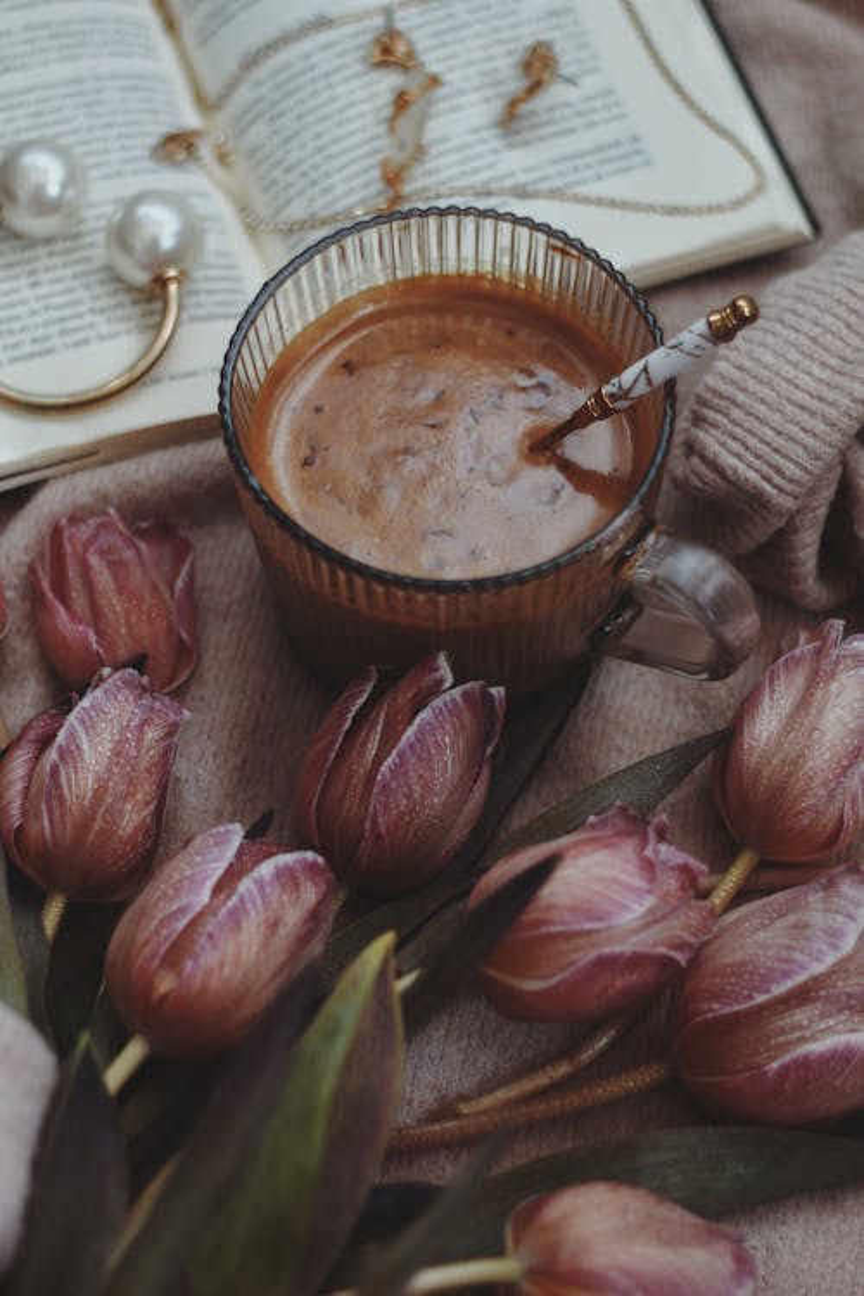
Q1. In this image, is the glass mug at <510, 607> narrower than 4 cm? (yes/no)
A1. no

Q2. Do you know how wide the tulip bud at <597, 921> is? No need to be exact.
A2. around 4 cm

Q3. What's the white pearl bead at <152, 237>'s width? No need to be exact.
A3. around 2 cm

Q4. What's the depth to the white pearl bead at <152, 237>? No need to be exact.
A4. around 51 cm

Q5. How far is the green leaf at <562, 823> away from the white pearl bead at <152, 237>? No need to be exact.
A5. around 17 cm

